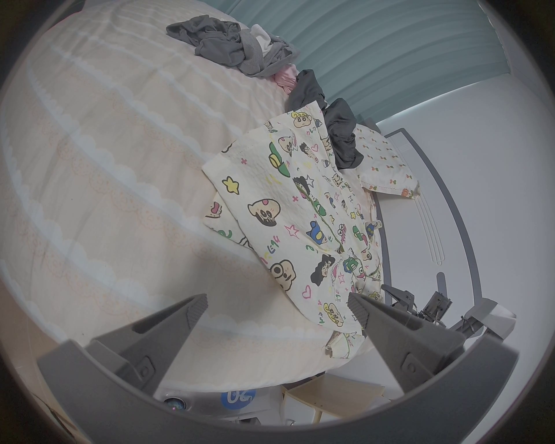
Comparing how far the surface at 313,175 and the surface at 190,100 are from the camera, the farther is the surface at 313,175.
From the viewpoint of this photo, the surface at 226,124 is 19.3 cm away.
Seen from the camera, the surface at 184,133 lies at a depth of 14.4 cm.
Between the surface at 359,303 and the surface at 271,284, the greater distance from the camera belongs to the surface at 271,284.
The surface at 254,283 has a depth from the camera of 16.0 cm.
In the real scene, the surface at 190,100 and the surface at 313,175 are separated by 26.0 cm, point to point.
